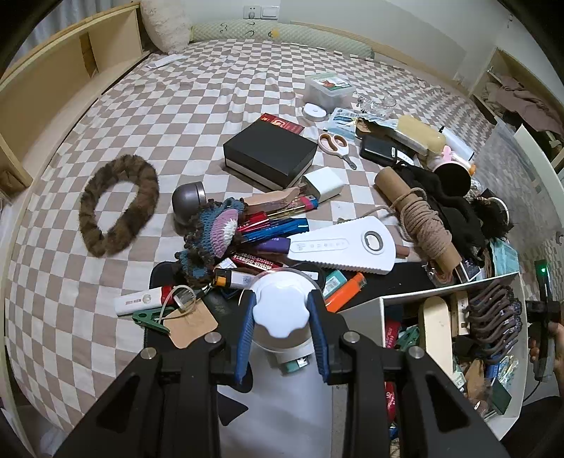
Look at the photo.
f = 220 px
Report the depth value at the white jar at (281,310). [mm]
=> 102 mm.
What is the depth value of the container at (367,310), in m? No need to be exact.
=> 0.15 m.
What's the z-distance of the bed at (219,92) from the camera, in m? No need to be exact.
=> 0.40 m.
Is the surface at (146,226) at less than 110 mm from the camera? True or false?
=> False.
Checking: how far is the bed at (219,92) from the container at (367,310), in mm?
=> 513 mm.
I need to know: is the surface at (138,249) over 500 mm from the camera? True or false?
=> False.
